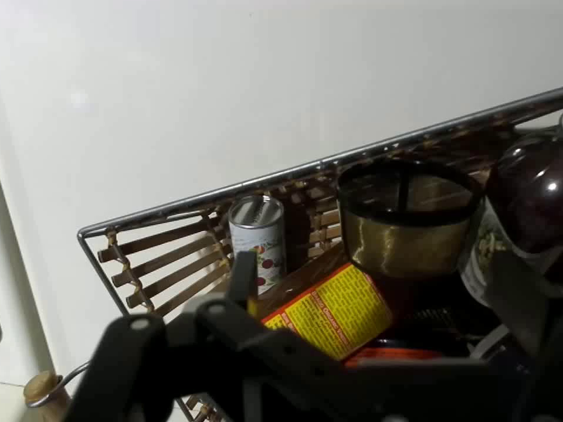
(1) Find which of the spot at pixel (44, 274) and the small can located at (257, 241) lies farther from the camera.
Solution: spot at pixel (44, 274)
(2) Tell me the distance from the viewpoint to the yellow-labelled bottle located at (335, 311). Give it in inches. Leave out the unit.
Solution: 10.9
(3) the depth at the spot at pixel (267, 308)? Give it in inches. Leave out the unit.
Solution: 11.3
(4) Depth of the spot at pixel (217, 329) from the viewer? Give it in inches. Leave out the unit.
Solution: 4.3
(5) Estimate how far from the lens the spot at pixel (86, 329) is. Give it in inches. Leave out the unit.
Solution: 17.0
